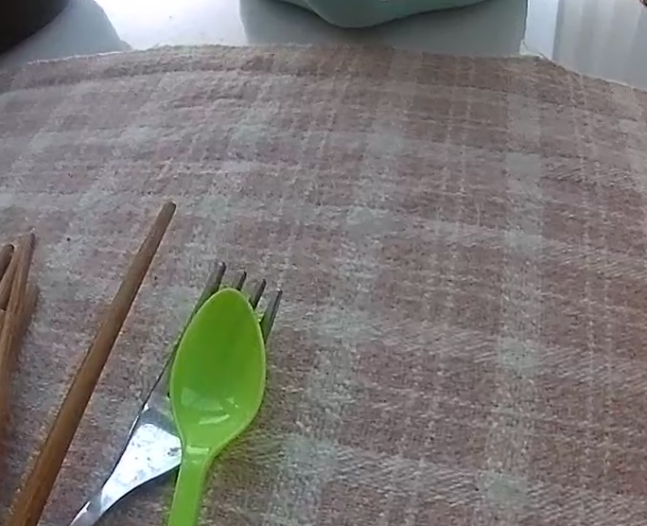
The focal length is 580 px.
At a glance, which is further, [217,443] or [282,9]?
[282,9]

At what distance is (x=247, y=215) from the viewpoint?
191 mm

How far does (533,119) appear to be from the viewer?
0.706 ft

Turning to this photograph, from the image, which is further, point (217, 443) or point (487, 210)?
point (487, 210)

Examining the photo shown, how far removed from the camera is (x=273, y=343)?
15.9 centimetres

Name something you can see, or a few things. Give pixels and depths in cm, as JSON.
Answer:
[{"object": "checked cloth", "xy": [436, 251], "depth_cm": 17.6}]

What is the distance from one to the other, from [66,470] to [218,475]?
0.143 ft

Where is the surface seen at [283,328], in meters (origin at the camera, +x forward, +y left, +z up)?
(0.162, 0.011, -0.018)

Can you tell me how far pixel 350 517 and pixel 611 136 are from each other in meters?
0.18

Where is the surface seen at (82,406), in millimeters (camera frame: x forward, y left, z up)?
(141, 63, -37)

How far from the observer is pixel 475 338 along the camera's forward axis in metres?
0.16

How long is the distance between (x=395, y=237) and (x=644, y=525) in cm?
10.9

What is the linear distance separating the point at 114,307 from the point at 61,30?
24.5 cm

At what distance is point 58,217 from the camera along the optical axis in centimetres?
20.2

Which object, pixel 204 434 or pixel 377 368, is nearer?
pixel 204 434

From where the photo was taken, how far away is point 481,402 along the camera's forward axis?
14.4 centimetres

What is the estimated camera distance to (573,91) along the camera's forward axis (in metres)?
0.23

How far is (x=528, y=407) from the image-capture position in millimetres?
142
